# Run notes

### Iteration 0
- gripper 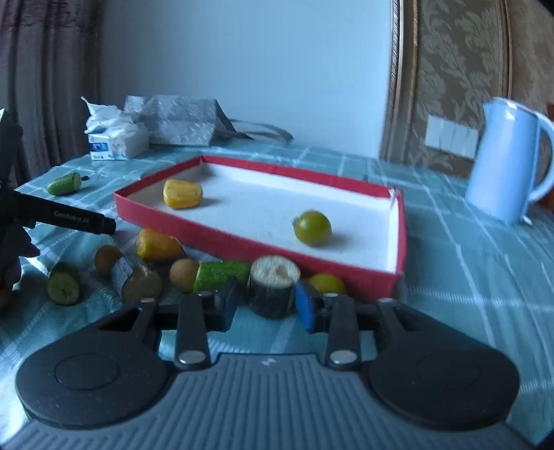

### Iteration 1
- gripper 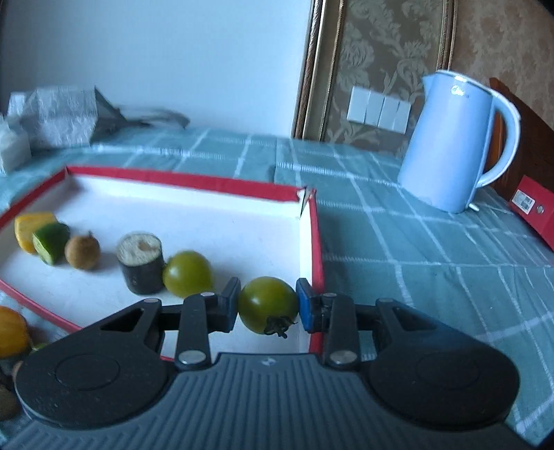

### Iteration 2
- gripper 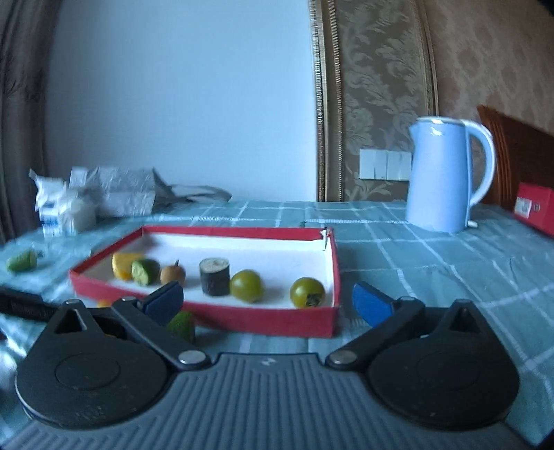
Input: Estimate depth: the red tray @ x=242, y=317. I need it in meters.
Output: 0.210
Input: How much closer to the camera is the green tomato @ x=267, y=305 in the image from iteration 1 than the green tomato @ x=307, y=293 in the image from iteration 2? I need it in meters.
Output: 0.114
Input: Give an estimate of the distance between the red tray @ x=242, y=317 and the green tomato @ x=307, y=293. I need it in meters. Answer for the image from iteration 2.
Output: 0.067
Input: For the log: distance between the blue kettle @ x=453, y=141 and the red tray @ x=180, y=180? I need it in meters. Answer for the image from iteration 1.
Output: 0.412
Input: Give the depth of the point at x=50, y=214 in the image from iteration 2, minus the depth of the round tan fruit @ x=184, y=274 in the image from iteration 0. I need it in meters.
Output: 0.267
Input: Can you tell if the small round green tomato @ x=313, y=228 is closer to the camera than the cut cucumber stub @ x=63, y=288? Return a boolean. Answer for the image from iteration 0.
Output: false
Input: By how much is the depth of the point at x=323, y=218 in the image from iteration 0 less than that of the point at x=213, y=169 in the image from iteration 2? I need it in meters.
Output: 0.580
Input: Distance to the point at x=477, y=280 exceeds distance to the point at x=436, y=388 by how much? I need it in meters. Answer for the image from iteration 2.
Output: 0.220
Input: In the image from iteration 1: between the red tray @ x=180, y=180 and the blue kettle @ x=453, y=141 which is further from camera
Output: blue kettle
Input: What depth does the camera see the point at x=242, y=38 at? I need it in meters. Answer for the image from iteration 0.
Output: 0.695
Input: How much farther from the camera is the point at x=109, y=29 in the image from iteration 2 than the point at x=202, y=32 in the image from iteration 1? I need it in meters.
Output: 0.183
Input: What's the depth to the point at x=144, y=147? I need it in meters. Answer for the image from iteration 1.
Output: 0.416
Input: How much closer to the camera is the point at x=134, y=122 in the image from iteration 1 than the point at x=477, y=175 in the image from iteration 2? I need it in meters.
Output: 0.141
